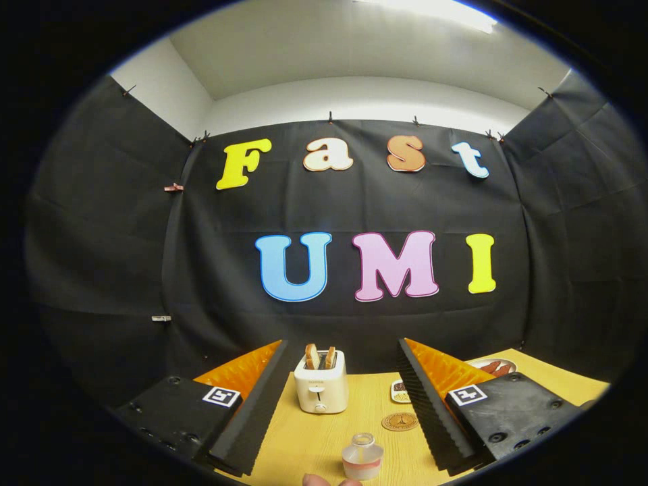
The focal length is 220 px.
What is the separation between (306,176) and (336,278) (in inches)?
20.60

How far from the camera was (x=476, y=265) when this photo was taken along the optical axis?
801mm

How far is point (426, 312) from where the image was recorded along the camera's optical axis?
76.3 cm

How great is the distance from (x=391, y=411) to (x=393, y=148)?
3.978 ft

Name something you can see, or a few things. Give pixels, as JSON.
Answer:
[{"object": "desk", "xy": [315, 439]}]

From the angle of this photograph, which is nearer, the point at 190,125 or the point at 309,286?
the point at 309,286

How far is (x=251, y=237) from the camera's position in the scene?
2.882 feet

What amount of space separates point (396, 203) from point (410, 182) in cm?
15.0

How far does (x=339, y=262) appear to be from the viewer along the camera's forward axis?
2.733 ft

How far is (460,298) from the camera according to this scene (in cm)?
77.0

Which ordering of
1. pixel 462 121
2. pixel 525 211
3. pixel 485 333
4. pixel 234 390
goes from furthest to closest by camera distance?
pixel 462 121 → pixel 525 211 → pixel 485 333 → pixel 234 390

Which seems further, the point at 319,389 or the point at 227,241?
the point at 227,241

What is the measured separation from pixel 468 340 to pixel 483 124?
1.620m

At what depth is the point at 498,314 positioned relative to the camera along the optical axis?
0.737 meters

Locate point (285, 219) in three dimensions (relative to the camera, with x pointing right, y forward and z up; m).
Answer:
(-0.160, 0.892, 0.113)

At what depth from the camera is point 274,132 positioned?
104.8cm

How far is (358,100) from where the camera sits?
3.763ft

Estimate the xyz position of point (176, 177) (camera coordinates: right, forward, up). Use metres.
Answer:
(-0.827, 0.973, 0.420)
